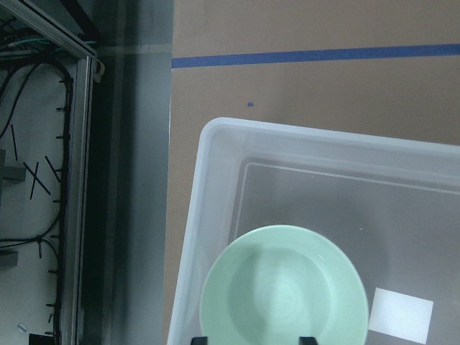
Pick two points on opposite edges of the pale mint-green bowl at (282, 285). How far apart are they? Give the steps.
Physical size ≈ 11.8 cm
Opposite edges: (204, 284), (362, 284)
Size in the image = 362 - 204 = 158 px
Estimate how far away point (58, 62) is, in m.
1.154
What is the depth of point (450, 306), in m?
0.266
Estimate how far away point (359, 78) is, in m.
0.294
